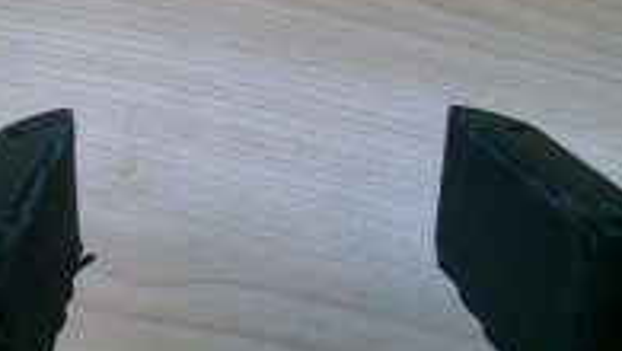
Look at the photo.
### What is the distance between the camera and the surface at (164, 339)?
6.2 inches

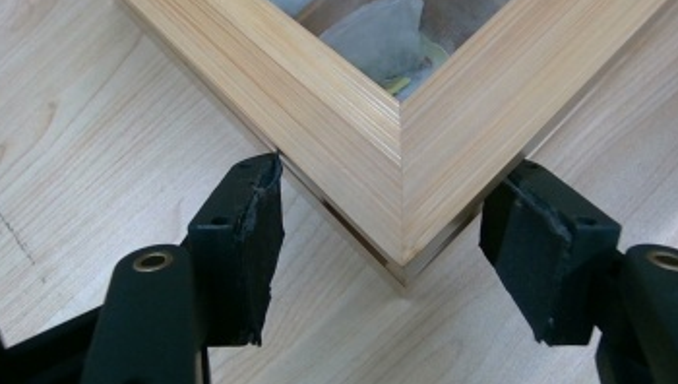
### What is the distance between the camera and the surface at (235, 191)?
3.6 inches

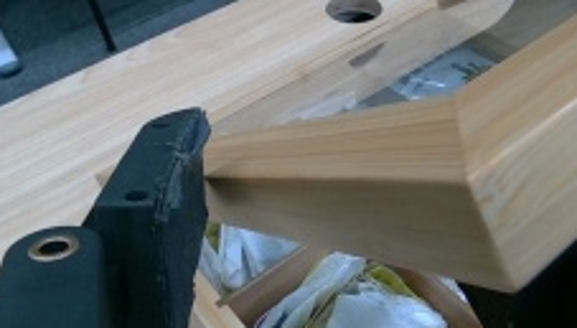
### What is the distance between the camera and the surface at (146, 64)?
17.8 inches

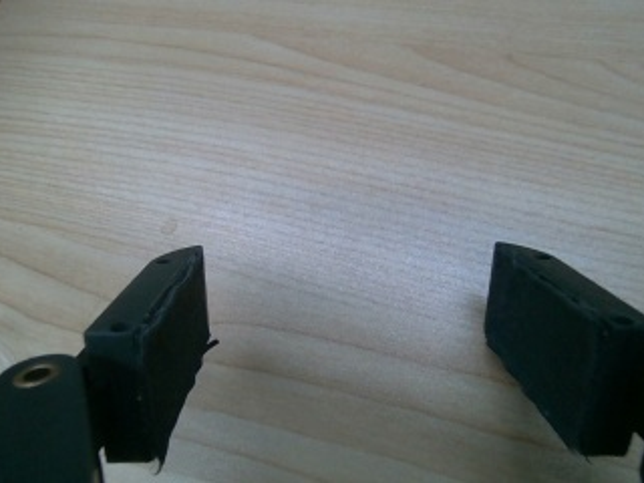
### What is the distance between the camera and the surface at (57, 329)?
4.8 inches

